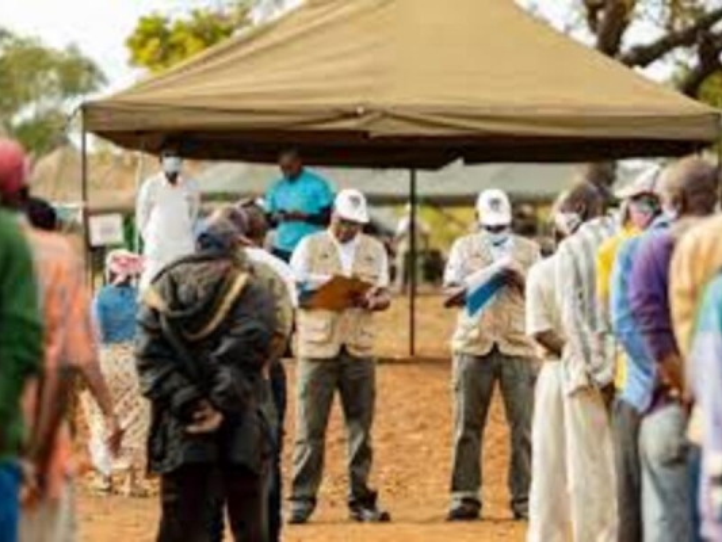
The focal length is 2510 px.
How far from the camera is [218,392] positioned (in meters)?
10.4

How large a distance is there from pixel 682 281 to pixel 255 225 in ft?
13.6

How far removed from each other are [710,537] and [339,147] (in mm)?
11079

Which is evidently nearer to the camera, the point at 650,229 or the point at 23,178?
the point at 23,178

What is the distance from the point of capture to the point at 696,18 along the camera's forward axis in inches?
1171

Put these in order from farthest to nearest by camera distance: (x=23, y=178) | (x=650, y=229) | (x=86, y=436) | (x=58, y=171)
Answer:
(x=58, y=171) → (x=86, y=436) → (x=650, y=229) → (x=23, y=178)

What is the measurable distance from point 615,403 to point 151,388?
1.96 meters

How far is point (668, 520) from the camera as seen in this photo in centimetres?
918

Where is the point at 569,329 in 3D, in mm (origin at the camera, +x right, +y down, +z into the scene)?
(965, 273, 11596)

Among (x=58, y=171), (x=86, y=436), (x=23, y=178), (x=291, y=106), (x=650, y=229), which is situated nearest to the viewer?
(x=23, y=178)

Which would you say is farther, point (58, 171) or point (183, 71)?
point (58, 171)

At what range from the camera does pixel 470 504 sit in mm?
15238

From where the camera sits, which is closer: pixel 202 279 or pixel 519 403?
pixel 202 279

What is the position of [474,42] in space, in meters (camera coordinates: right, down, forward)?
(0.72, -1.45, 15.88)

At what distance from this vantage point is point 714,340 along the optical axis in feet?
23.4

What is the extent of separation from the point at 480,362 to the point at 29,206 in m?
6.24

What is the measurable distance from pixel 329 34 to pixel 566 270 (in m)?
4.73

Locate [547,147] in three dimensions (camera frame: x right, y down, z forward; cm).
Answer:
(132, -88, 1776)

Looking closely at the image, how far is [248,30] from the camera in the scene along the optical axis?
1621cm

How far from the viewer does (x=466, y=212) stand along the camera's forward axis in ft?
242

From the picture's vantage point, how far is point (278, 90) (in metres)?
15.1

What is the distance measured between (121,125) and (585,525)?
14.9 ft

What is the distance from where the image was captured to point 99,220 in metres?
19.5
